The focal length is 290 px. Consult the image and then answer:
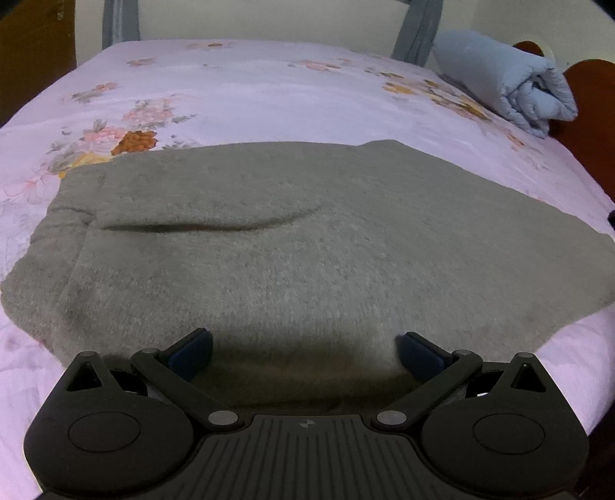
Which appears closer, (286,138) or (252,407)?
(252,407)

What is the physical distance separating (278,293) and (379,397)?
7.7 cm

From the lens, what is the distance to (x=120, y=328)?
119 mm

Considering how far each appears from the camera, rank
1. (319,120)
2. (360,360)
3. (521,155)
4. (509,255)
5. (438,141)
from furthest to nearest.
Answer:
(521,155) → (438,141) → (319,120) → (509,255) → (360,360)

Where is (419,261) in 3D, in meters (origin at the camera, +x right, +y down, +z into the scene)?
(0.080, -0.004, 0.197)

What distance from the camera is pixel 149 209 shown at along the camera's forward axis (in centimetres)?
15.6

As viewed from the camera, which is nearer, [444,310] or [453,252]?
[444,310]

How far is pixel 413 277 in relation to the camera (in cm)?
18.4

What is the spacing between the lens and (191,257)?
157 mm

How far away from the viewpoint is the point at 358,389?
13.2 centimetres

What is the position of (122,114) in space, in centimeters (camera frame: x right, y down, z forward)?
(-26.7, -21.8, 30.6)

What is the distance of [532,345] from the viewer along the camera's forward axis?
0.543ft

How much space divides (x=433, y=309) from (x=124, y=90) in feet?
1.878

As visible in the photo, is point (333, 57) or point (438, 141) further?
point (333, 57)

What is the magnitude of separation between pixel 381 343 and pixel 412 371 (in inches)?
1.05

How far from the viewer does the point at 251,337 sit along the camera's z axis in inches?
5.36

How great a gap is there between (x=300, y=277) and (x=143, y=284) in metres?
0.089

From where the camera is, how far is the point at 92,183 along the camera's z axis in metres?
0.154

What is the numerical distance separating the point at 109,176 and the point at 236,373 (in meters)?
0.162

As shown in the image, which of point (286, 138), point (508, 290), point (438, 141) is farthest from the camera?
point (438, 141)

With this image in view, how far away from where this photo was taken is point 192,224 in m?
0.164

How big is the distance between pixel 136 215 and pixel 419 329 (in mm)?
182

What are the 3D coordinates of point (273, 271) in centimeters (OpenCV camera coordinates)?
(-2.0, 0.3, 16.3)
